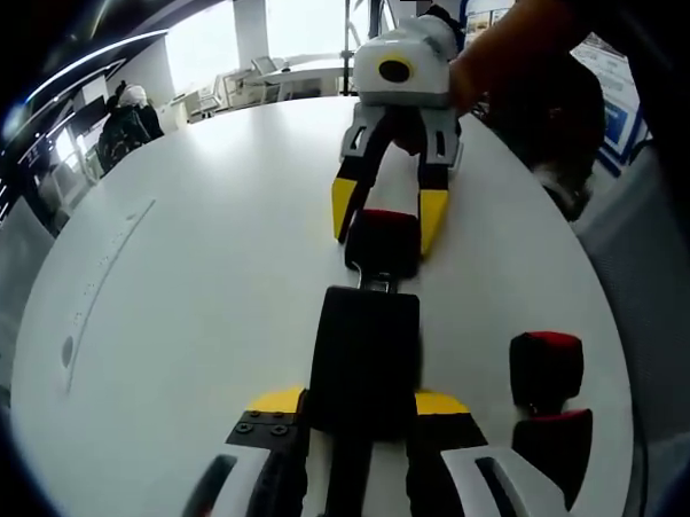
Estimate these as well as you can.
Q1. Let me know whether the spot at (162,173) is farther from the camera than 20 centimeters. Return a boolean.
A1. True

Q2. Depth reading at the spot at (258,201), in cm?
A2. 23.1

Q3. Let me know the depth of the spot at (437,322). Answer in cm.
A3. 14.1

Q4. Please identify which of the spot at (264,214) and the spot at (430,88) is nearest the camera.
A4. spot at (430,88)

